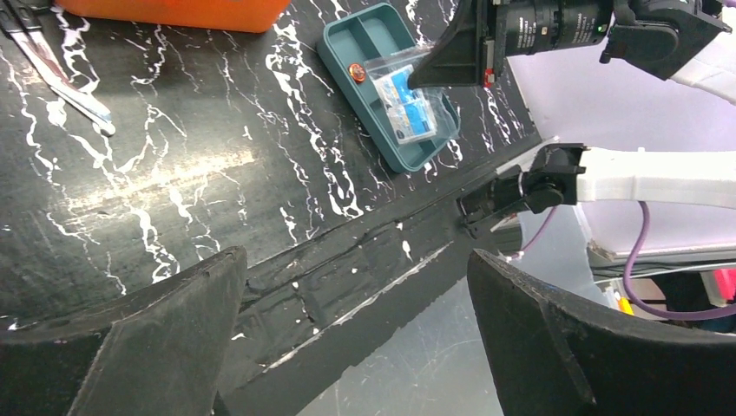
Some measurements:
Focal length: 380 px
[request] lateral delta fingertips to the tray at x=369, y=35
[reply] Approximately 1.3cm right.
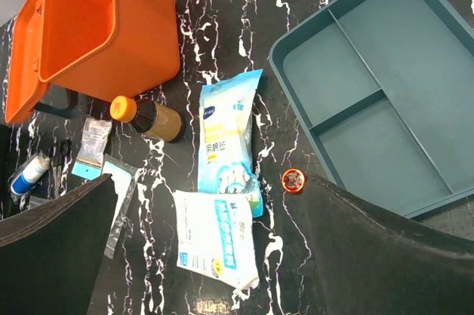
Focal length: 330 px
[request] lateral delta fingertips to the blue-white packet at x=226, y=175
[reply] Approximately 1.9cm right.
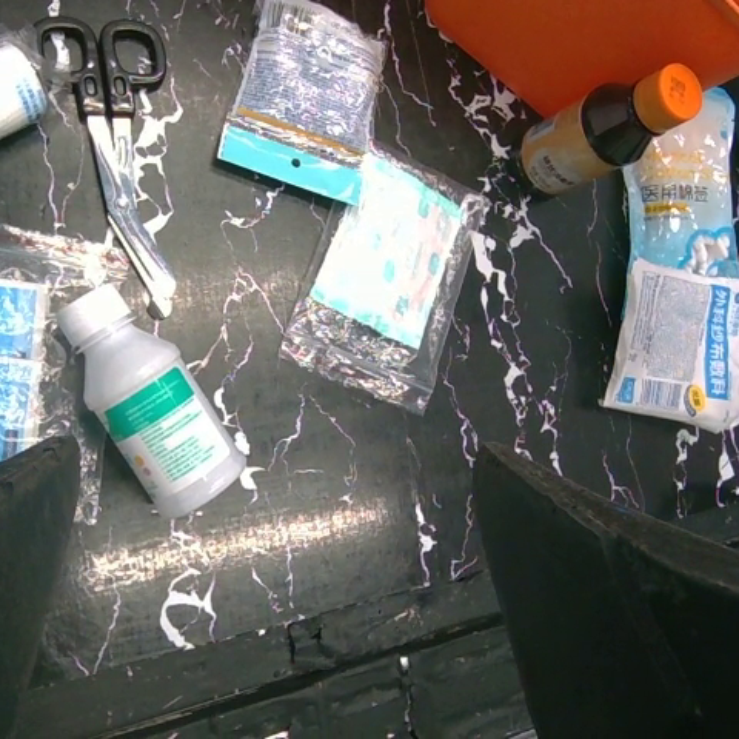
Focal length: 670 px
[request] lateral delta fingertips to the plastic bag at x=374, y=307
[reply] Approximately 5.1cm right.
